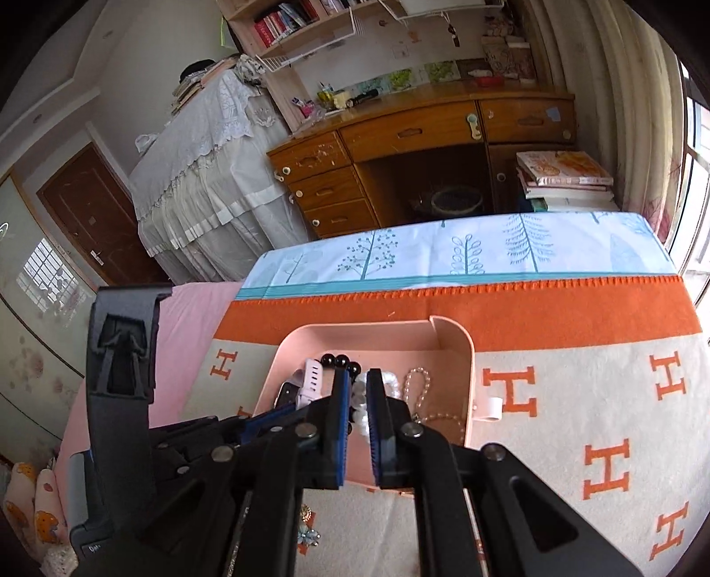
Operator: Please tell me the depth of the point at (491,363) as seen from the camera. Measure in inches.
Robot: 8.2 inches.
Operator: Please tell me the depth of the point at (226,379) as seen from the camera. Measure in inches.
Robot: 12.7 inches.
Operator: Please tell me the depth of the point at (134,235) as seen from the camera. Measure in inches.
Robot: 89.5 inches.
